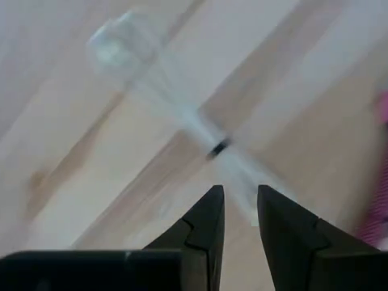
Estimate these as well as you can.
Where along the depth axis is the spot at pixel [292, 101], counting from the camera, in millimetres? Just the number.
153
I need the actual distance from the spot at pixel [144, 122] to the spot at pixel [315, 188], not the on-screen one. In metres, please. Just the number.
0.120
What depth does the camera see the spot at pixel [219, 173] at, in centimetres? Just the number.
17.3
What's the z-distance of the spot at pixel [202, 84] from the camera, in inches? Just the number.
6.6
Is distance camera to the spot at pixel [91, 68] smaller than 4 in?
no
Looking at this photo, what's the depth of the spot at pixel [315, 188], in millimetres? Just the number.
157
